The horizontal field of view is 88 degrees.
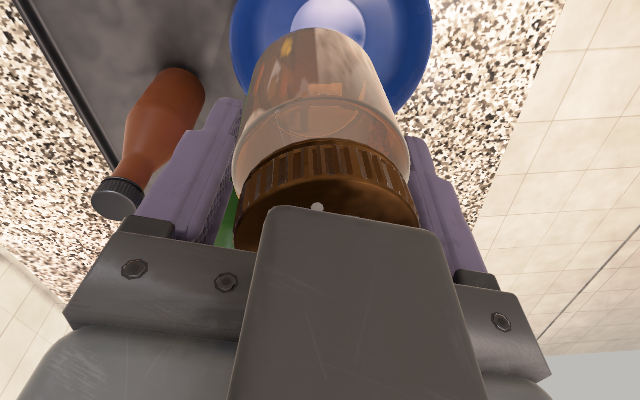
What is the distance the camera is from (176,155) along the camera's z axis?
0.352ft

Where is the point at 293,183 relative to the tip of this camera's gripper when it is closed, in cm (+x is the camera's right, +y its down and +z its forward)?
(-0.7, 2.2, -7.0)

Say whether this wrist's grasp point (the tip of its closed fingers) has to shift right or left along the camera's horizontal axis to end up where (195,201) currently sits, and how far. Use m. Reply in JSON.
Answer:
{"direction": "left", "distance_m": 0.035}

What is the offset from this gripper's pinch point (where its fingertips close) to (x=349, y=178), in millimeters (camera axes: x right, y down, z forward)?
(8, 21, -71)

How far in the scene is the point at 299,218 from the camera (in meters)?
0.06

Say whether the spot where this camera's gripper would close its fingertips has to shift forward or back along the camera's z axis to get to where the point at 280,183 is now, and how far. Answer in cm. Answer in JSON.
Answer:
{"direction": "back", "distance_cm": 6.8}

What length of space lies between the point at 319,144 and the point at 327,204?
0.02 metres

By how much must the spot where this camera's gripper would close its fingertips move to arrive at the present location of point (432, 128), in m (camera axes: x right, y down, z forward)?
(0.144, -0.065, 0.272)

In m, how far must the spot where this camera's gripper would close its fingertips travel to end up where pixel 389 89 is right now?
0.22

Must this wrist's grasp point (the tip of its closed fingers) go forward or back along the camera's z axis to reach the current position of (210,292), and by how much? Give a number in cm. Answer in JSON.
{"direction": "back", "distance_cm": 9.1}

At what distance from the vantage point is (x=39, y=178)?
0.45 metres

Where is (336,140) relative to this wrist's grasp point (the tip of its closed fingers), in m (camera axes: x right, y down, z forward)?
(0.005, 0.009, -0.059)

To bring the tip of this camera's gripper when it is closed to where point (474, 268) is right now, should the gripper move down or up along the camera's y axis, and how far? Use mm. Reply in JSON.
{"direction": "down", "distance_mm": 46}

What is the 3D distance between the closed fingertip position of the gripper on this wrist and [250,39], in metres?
0.21

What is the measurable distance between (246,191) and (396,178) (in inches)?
1.74

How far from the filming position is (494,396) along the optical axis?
6.2cm

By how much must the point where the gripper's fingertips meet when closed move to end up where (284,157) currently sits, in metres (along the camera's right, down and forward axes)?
(-0.010, 0.014, -0.060)

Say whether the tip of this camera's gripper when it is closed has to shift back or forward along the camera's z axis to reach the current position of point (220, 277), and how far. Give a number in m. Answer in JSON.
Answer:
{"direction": "back", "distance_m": 0.088}

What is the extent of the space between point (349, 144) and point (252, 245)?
0.04 metres

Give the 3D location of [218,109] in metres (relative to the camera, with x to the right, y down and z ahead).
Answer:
(-0.040, -0.036, 0.132)
